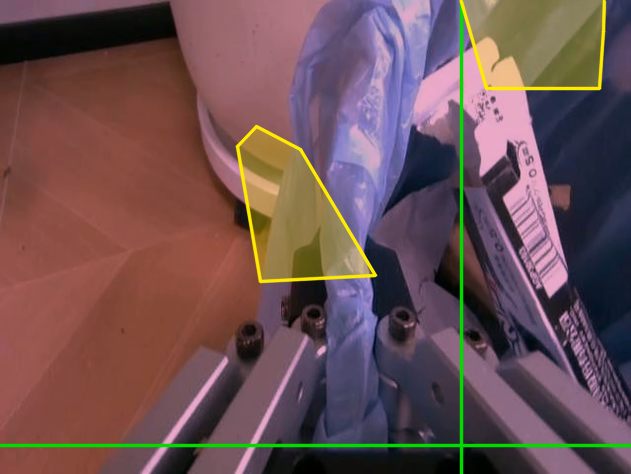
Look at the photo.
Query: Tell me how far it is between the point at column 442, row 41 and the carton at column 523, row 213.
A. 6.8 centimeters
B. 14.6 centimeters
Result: A.
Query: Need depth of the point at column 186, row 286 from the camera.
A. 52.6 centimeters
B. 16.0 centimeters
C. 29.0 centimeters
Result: A.
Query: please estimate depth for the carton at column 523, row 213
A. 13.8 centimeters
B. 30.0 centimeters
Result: A.
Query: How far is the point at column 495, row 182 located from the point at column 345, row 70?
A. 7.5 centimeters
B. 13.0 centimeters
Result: A.
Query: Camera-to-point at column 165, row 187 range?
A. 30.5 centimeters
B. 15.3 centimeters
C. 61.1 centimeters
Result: C.
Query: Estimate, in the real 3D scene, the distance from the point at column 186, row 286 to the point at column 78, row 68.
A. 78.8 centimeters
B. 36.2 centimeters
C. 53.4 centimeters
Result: C.
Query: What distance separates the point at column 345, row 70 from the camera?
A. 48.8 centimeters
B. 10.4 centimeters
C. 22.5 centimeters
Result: B.
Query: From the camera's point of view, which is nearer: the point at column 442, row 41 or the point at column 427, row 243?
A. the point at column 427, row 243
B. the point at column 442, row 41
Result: B.
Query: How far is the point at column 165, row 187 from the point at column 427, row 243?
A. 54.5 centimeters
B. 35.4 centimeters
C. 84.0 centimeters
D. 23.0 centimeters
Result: A.
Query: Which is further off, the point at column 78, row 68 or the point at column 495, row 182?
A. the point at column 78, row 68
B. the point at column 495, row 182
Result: A.
